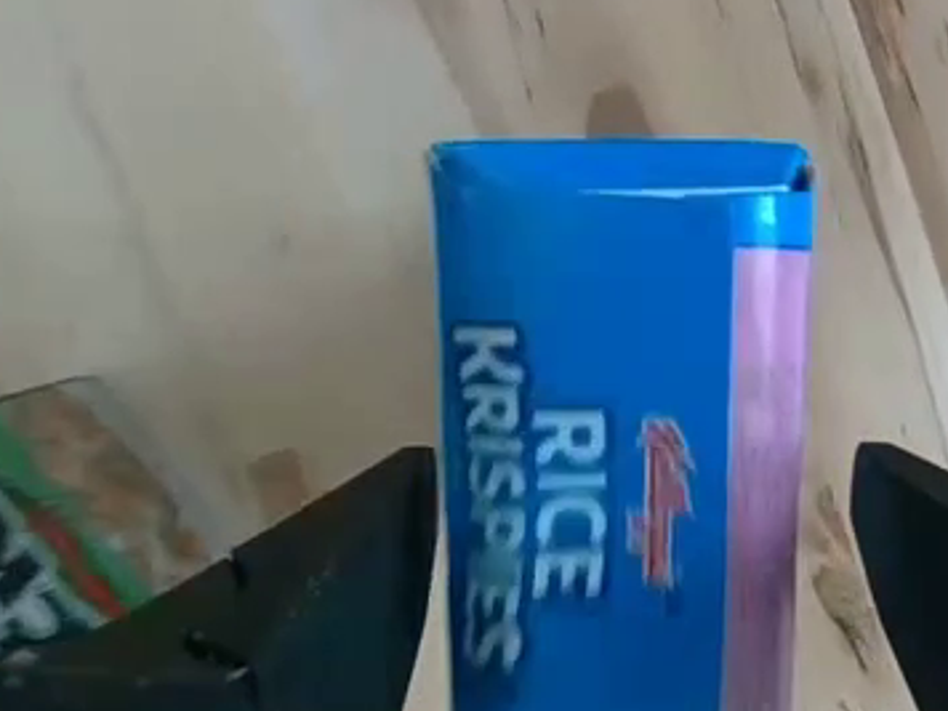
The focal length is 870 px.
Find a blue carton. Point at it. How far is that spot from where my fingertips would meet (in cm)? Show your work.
Where the fingertips would meet: at (657, 480), depth ≈ 10.9 cm
Blue carton: at (624, 246), depth ≈ 8.6 cm
Ahead = object depth − fingertip depth = 8.6 − 10.9 = -2.3 cm
Right of the fingertips ≈ -0.5 cm
Down from the fingertips ≈ -2.7 cm
Straight-line distance = √(ahead² + right² + down²) = √((-2.3)² + (-0.5)² + (-2.7)²) = 3.6 cm
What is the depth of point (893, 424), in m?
0.219
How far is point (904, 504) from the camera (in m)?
0.091
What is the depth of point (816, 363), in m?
0.216
